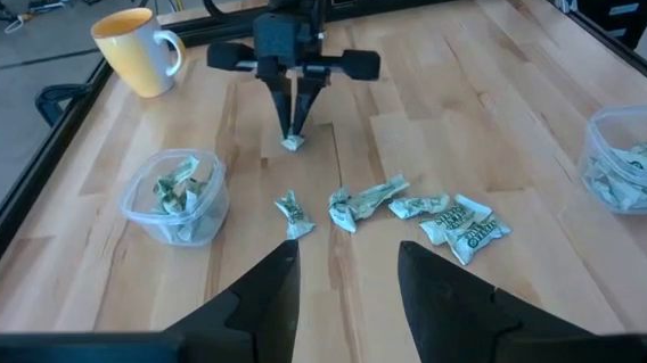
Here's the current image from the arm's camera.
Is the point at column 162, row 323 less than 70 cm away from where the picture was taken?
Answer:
Yes
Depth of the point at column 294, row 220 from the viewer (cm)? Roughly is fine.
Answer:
34 cm
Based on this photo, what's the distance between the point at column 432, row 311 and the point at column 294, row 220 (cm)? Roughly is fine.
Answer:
27 cm
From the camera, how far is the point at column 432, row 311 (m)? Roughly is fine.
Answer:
0.08 m
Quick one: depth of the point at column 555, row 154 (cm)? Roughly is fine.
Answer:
37 cm
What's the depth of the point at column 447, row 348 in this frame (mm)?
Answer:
75 mm
